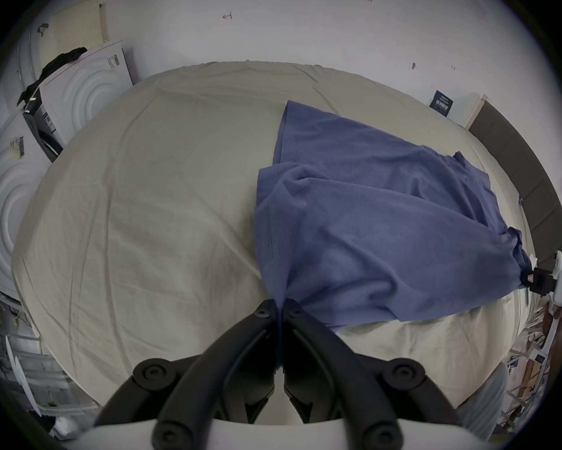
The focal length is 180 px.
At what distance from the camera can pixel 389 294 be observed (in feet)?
0.46

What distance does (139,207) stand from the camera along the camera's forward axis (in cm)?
17.0

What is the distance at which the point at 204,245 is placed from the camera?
0.16m

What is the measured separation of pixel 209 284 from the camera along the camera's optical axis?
0.14 m

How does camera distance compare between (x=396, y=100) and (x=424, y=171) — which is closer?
(x=424, y=171)

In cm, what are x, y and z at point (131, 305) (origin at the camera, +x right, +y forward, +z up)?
(-14.9, 12.0, -8.0)

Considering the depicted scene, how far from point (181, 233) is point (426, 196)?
32.2cm

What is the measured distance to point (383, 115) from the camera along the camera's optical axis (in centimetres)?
33.3

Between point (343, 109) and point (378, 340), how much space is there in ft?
1.33

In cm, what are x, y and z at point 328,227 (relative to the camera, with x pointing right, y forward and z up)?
(4.3, 15.8, -0.2)

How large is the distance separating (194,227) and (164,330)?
0.10m

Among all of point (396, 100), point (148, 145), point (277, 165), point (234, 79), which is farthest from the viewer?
point (396, 100)

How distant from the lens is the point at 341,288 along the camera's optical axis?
5.48 inches

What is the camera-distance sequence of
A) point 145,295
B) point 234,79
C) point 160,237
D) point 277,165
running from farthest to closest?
point 234,79 > point 277,165 > point 160,237 > point 145,295

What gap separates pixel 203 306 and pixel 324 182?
0.16 m

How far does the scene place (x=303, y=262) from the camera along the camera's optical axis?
145 mm

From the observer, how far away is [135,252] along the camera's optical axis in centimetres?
14.6

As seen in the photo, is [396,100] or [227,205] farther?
[396,100]

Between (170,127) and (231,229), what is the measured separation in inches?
9.88

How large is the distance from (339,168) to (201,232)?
0.589ft

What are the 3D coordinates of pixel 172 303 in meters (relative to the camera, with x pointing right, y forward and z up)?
(-0.098, 0.129, -0.071)

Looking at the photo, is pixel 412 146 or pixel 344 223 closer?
pixel 344 223

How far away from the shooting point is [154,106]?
0.30m
